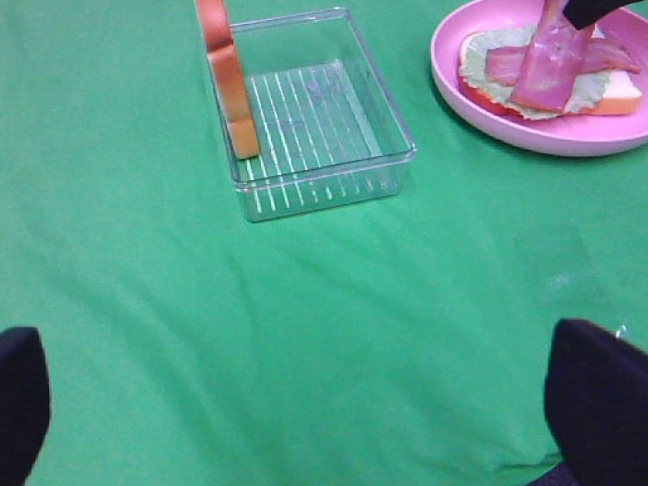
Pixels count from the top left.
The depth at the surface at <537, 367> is 39.3 cm.
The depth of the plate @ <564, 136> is 47.2 cm.
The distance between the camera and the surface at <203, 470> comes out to 35.4 cm.
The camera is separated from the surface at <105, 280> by 42.9 cm.
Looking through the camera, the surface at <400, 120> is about 45.5 cm away.
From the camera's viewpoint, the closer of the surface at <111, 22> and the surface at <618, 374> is the surface at <618, 374>.
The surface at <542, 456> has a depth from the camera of 36.2 cm.
